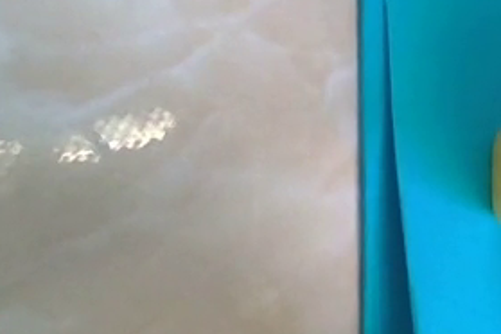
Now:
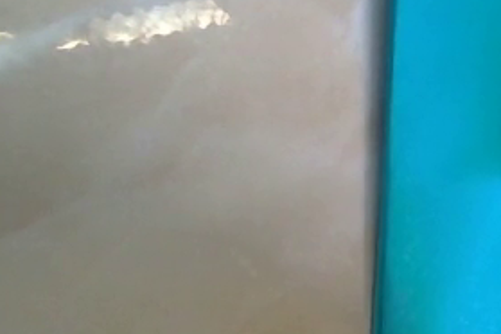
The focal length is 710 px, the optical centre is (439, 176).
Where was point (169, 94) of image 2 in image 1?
[193, 141]
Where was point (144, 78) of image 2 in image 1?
[176, 129]
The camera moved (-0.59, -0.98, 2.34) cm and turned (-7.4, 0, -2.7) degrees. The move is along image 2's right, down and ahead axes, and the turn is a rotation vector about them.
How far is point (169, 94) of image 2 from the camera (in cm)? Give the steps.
Same point in image 1: (193, 141)
Lens distortion: small
With the camera's turn undone = (193, 141) rotated by (7.4, 0, 2.7) degrees = (193, 36)
Shift in y = 36 - 94 = -58 px
Pixels from centre = 36 - 176 = -140 px
Depth = (focal length × move down - pixels from centre × move ahead) / shift = (710 × (-0.98) - (-140) × 2.34) / (-58) = (-695.8 - (-327.6)) / (-58) = -368.2 / (-58) = 6.3 cm
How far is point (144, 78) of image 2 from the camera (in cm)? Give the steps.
Same point in image 1: (176, 129)
Lens distortion: small
With the camera's turn undone = (176, 129) rotated by (7.4, 0, 2.7) degrees = (176, 23)
Shift in y = 23 - 78 = -55 px
Pixels from centre = 23 - 176 = -153 px
Depth = (focal length × move down - pixels from centre × move ahead) / shift = (710 × (-0.98) - (-153) × 2.34) / (-55) = (-695.8 - (-358.02)) / (-55) = -337.78 / (-55) = 6.1 cm
